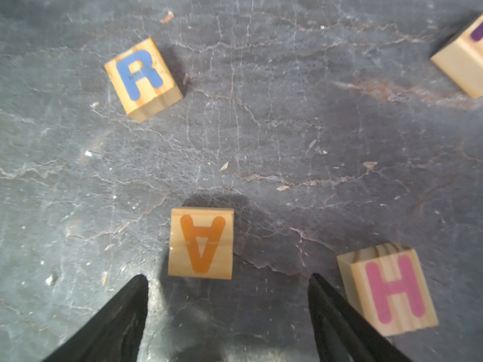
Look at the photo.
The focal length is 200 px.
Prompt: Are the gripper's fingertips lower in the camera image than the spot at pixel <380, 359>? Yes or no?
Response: No.

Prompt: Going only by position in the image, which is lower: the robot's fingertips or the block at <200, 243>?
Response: The robot's fingertips.

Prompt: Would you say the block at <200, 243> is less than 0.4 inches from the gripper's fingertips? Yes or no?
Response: No.

